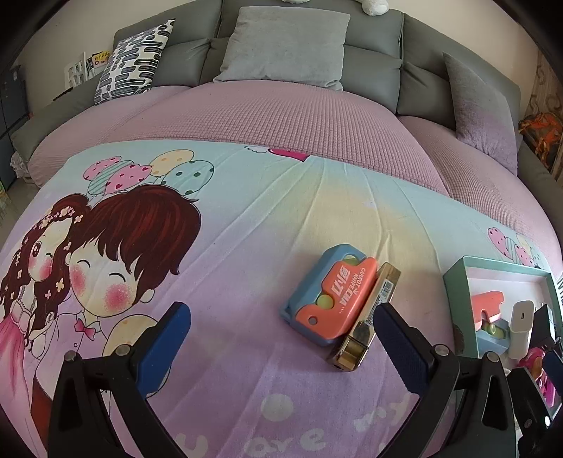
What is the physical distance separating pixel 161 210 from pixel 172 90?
2.570ft

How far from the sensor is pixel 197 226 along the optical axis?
17.0 centimetres

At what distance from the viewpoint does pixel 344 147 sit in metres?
0.297

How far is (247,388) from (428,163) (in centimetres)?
45.5

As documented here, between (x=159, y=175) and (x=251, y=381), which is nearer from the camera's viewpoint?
(x=251, y=381)

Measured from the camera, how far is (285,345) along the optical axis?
12.4 cm

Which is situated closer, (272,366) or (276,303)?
(272,366)

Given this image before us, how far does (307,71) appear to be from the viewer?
0.494 metres

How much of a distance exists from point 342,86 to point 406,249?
682 millimetres

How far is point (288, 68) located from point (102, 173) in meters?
0.575

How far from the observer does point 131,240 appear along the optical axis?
15.5 centimetres

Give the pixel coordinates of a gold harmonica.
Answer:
(369, 314)

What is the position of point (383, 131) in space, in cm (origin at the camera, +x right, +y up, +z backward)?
(20.9, 22.6, -36.2)

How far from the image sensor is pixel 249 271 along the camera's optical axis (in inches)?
5.94

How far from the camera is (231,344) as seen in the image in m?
0.121

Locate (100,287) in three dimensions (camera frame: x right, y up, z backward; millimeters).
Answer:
(-147, -37, -129)

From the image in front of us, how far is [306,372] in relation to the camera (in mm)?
115

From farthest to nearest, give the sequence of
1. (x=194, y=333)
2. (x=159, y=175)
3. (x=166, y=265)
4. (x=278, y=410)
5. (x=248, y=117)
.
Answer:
(x=248, y=117) > (x=159, y=175) > (x=166, y=265) > (x=194, y=333) > (x=278, y=410)
